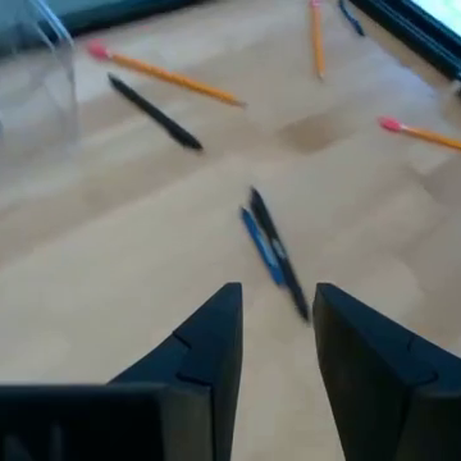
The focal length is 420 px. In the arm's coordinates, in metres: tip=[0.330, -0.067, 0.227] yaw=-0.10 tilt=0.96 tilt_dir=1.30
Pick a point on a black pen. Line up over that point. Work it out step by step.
Black pen: pixel (177, 132)
Going straight down, the gripper lands at: (177, 434)
Gap right in the image ≈ -0.024 m
Gap up in the image ≈ 0.293 m
Image right, in the arm's axes = (cos(yaw), sin(yaw)) = (cos(-0.10), sin(-0.10)) = (0.995, -0.100)
Image up, in the arm's axes = (-sin(yaw), cos(yaw)) = (0.100, 0.995)
Move = gap right × image right + gap up × image up = -0.024 × (0.995, -0.100) + 0.293 × (0.100, 0.995) = (0.005, 0.294) m
New position = tip + move = (0.330, -0.067) + (0.005, 0.294) = (0.335, 0.227) m
Length of the move = √(0.005² + 0.294²) = 0.294 m
Lined up before the move (within 0.02 m)? 0.294 ≥ 0.02, so no
